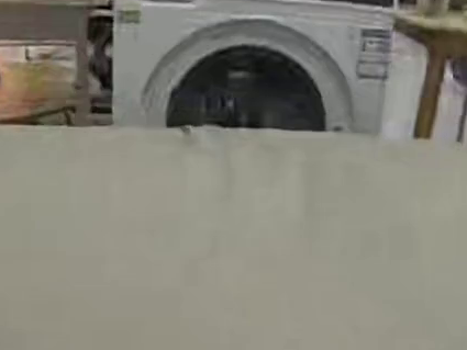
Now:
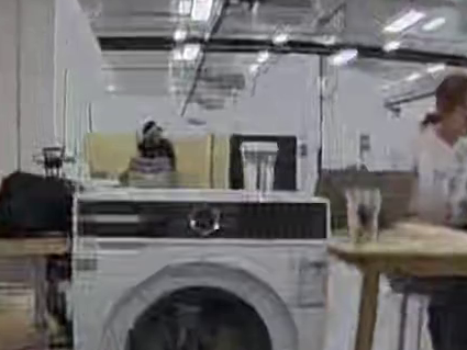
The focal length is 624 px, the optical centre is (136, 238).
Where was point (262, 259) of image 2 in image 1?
[320, 22]
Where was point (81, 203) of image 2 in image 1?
out of view
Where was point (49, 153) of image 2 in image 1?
out of view
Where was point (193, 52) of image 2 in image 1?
out of view
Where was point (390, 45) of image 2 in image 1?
out of view
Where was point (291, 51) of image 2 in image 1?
out of view
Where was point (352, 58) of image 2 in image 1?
out of view
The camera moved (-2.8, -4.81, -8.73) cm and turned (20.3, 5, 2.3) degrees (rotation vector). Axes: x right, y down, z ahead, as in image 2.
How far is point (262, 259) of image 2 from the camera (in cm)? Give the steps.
Match in image 1: (320, 22)
Lens distortion: too large to triangulate
Depth by eye ≈ 138.2 cm
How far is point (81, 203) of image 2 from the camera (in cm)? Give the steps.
Match in image 1: out of view, so can't triangulate
Depth by eye ≈ 139.3 cm
